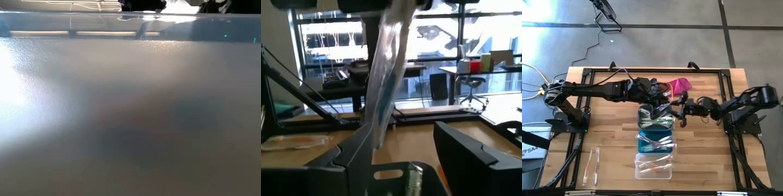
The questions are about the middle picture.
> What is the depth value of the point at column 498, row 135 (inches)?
20.7
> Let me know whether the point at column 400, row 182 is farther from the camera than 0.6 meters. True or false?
false
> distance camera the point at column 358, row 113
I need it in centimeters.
72.6
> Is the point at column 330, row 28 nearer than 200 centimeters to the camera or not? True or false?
false
